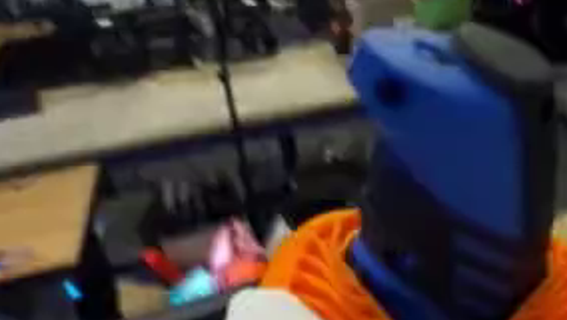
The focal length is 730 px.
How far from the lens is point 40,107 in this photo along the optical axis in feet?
7.899

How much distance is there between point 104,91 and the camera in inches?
98.79

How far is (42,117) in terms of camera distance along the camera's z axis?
2269 millimetres

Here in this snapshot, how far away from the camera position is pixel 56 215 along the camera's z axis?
1.565 m

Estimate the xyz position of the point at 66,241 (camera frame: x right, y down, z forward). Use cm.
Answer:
(-38.2, 14.8, 142.6)

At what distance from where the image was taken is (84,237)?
145.8cm

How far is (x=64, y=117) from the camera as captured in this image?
223.3 cm

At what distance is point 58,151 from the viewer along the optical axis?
1933mm

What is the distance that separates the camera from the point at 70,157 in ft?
6.209

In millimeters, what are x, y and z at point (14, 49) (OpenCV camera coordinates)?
(-1417, -597, 4356)

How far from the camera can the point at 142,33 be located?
404.8 cm
